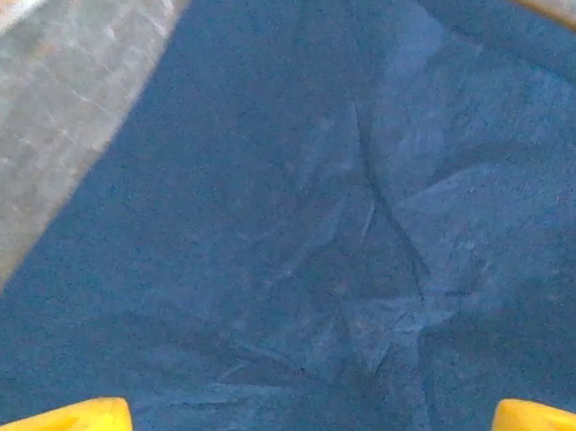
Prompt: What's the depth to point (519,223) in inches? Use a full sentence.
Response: The range from the camera to point (519,223) is 5.9 inches.

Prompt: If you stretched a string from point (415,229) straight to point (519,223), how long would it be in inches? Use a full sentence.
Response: The distance separating point (415,229) and point (519,223) is roughly 1.2 inches.

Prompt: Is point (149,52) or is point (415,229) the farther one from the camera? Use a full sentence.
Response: Seen from the camera, of point (149,52) and point (415,229) the further one is point (149,52).

